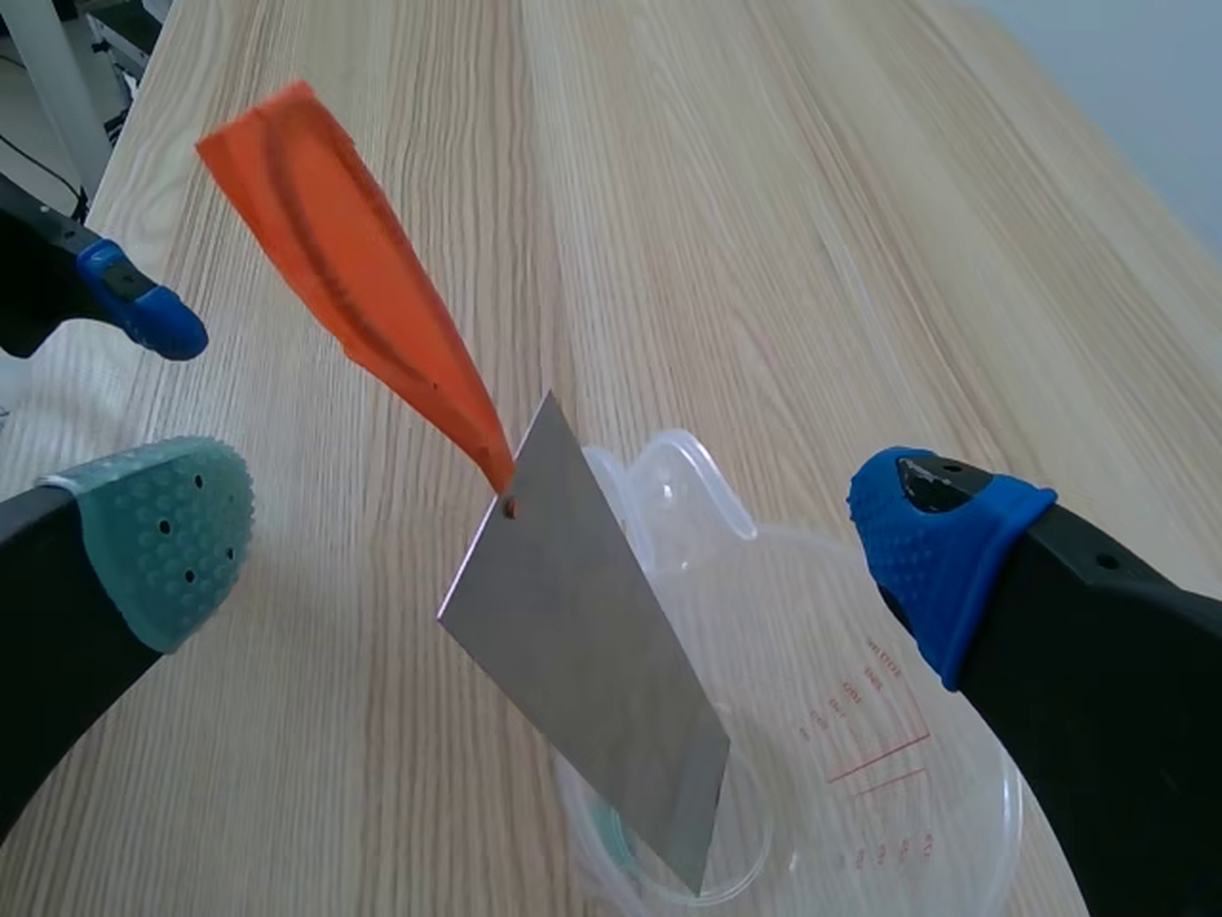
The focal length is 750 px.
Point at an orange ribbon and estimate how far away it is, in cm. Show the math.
Position in the image: (365, 287)
Endpoints: (249, 112), (508, 482)
Span in the image = √((508 − 249)² + (482 − 112)²) = 452 px
Actual span ≈ 6.0 cm
Depth = focal length × actual span ÷ span in the image = 750 × 6.0 ÷ 452 = 10.0 cm
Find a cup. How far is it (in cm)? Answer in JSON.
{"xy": [860, 767], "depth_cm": 19.6}
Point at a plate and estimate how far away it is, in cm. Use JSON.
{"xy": [594, 669], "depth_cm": 14.5}
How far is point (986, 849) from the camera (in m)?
0.140
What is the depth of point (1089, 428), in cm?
33.3
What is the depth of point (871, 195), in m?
0.421
